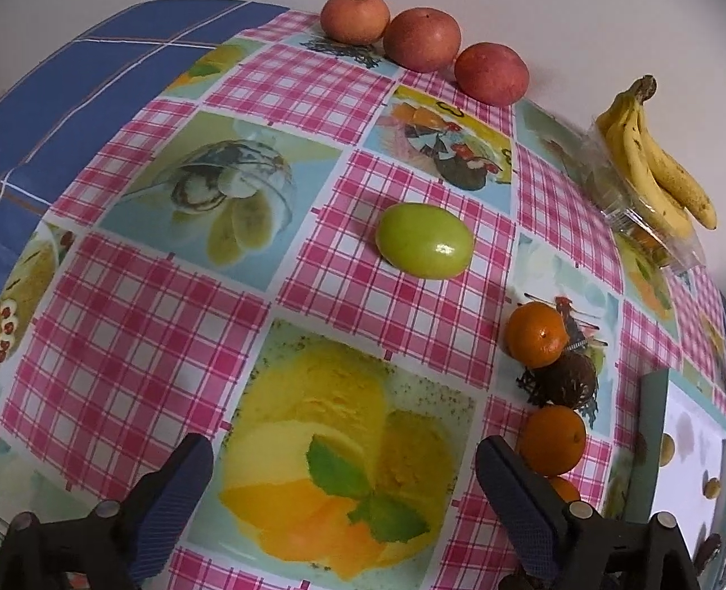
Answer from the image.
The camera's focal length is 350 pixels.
additional distance the surface at x=81, y=167 beyond the surface at x=292, y=471 ... 0.03 m.
dist the surface at x=81, y=167 to the surface at x=194, y=585 ... 0.26 m.
the surface at x=613, y=379 compared to the surface at x=264, y=343, nearer ... The surface at x=264, y=343.
